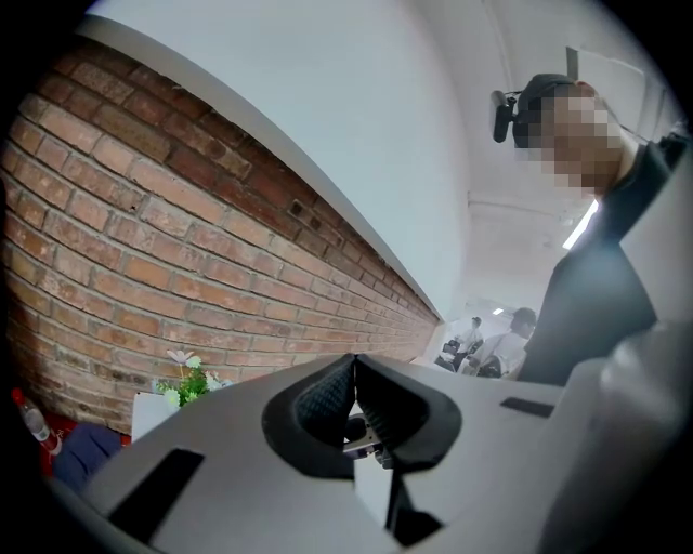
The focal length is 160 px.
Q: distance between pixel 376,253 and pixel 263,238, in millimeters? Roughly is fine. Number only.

511

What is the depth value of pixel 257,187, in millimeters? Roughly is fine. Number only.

337

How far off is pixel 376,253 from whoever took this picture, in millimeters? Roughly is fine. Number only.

759

